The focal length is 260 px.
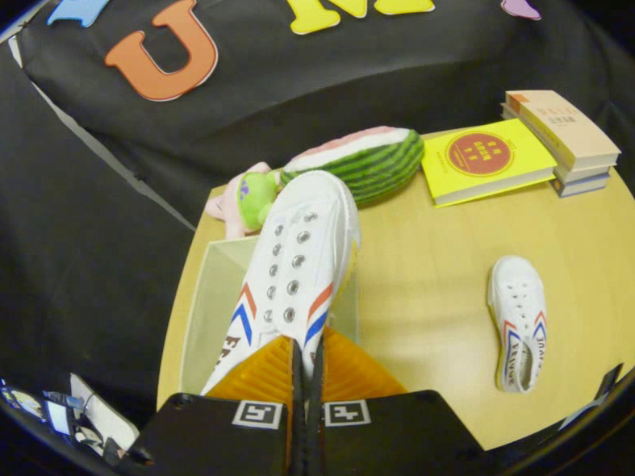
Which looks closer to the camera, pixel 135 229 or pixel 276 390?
pixel 276 390

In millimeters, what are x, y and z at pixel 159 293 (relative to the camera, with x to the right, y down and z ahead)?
(-589, 247, 825)

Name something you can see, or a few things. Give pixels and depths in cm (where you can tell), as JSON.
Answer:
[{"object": "white canvas shoe", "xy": [294, 271]}, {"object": "smooth desk", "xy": [428, 286], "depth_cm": 38.0}, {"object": "translucent plastic box", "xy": [202, 312]}]

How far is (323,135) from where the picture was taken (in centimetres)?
64.7

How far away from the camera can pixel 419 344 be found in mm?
326

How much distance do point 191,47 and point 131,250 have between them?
0.759 m

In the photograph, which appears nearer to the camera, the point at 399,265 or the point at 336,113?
the point at 399,265

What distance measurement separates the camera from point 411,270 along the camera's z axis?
0.408 meters

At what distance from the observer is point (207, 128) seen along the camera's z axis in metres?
0.607

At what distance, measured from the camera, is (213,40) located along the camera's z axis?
15.40 inches

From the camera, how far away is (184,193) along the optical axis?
0.831 m

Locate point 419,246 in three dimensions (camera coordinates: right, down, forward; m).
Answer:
(0.180, 0.018, 0.431)

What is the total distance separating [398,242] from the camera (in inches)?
17.80

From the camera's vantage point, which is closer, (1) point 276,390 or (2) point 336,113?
(1) point 276,390

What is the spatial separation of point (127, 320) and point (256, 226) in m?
0.664

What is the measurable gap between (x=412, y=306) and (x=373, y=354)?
102 millimetres

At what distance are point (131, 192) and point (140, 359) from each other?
70.2cm

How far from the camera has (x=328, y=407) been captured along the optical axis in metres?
0.066
